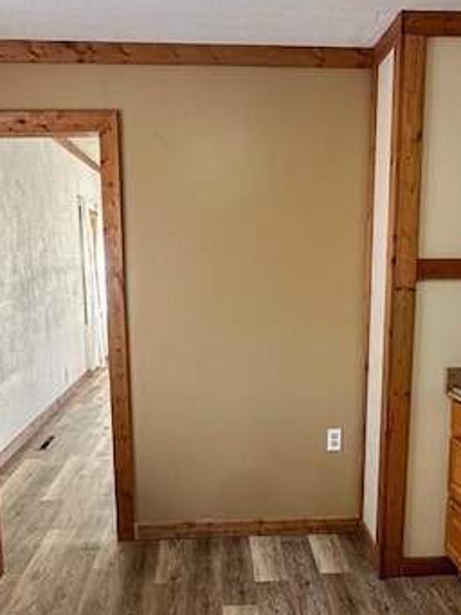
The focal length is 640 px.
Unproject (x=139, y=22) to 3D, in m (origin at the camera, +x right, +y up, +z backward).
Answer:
(-0.38, 1.21, -2.91)

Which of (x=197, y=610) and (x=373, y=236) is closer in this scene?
(x=197, y=610)

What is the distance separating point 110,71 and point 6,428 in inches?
102

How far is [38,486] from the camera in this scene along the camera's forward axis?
409 cm

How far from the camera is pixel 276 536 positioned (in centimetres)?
328

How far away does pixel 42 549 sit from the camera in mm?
3194

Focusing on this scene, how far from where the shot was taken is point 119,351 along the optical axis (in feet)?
10.6

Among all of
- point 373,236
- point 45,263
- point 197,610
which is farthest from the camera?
point 45,263

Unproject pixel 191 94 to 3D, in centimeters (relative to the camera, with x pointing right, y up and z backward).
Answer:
(-18, 100, -321)

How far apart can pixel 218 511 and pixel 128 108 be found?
2.09 m

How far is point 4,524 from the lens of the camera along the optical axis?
11.5 ft

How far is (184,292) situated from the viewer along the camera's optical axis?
10.7 ft

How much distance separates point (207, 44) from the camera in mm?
3163

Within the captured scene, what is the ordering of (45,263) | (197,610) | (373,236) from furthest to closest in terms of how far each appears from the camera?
1. (45,263)
2. (373,236)
3. (197,610)

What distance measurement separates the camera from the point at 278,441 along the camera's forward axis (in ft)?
10.9

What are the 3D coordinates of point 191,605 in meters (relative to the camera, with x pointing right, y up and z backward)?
(-0.16, -1.29, -2.63)

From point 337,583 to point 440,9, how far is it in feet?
8.19

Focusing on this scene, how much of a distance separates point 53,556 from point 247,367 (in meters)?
1.36

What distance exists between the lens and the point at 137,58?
10.4ft

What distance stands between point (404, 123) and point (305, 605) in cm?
209

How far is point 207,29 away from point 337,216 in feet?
3.42

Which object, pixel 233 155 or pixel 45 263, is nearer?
pixel 233 155
